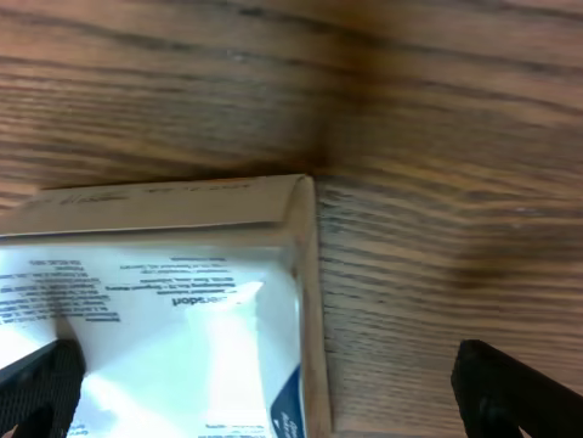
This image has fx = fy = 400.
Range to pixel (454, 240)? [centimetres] 10.8 cm.
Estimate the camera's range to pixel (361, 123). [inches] 3.7 in.
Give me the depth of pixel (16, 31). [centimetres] 8.8 cm.
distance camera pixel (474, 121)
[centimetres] 9.4 cm.
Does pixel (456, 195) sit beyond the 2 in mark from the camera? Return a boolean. True
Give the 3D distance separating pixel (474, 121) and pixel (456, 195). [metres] 0.019 m.
